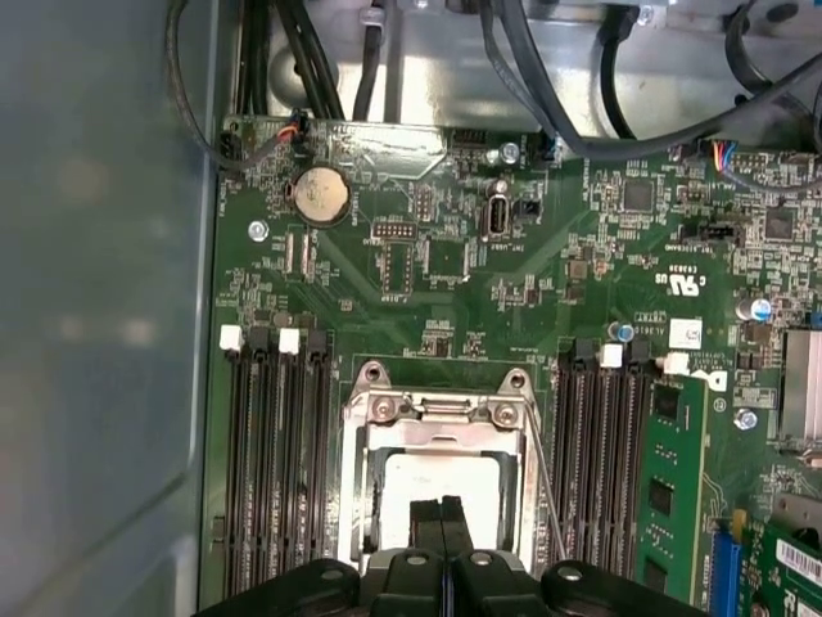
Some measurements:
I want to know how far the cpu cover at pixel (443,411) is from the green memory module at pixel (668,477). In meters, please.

0.083 meters

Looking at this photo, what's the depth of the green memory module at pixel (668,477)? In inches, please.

7.1 inches

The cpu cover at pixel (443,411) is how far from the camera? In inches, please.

7.5 inches

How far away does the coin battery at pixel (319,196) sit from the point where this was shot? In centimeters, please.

18.9 centimeters

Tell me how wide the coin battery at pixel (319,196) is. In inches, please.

0.8 inches

